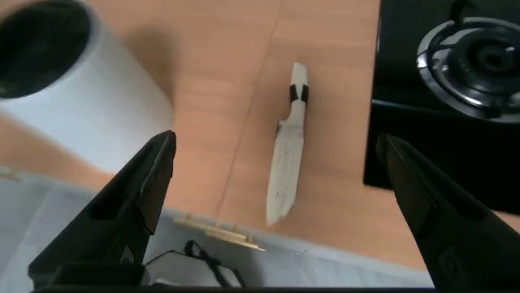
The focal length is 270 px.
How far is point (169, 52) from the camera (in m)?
0.529
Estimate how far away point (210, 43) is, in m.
0.528
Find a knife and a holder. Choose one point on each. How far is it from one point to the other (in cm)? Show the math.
Knife: pixel (289, 155), depth ≈ 40.1 cm
Holder: pixel (73, 89), depth ≈ 27.5 cm
Offset in the image plane ≈ 25.0 cm
Depth offset = 40.1 - 27.5 = 12.6 cm
Total distance = √(offset in the image plane² + depth offset²) = √(25.0² + 12.6²) = 28.0 cm
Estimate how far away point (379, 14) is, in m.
0.517
